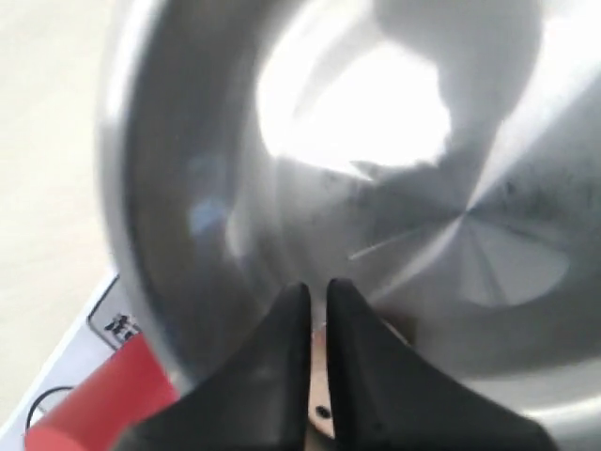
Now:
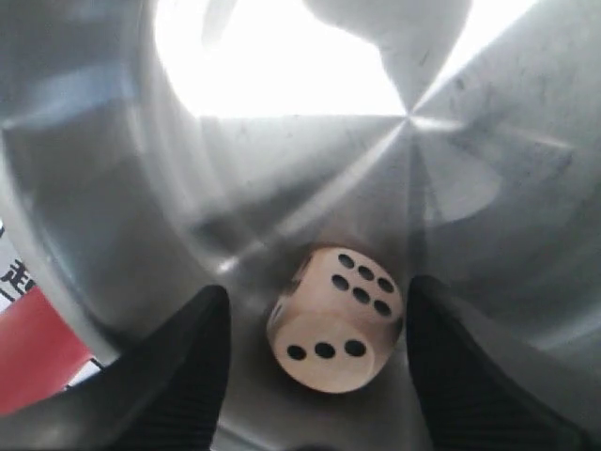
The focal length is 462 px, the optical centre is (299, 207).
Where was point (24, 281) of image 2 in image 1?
[124, 331]
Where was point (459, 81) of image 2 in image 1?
[510, 185]
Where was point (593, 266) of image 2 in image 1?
out of view
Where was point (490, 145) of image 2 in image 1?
[541, 241]
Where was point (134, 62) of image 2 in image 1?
[231, 163]
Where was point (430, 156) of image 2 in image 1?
[485, 247]
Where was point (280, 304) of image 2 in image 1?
hidden
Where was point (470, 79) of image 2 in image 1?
[521, 184]
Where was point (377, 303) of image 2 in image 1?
hidden
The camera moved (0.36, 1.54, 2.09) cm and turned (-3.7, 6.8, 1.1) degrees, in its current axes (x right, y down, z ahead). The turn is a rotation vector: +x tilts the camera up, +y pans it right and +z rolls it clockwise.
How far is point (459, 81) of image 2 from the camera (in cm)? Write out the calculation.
Match in image 1: (510, 185)
Lens distortion: small
With the camera's turn undone = (510, 185) rotated by (3.7, -6.8, -1.1) degrees = (447, 153)
Disparity in y = 153 - 81 = 72 px
Pixels from centre = 153 - 207 = -54 px
Depth = (focal length × move down - pixels from centre × move ahead) / disparity = (462 × 1.54 - (-54) × 2.09) / 72 = (711.48 - (-112.86)) / 72 = 824.34 / 72 = 11.4 cm
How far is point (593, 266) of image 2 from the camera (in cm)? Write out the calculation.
Match in image 1: out of view, so can't triangulate
Estimated depth ≈ 12.3 cm
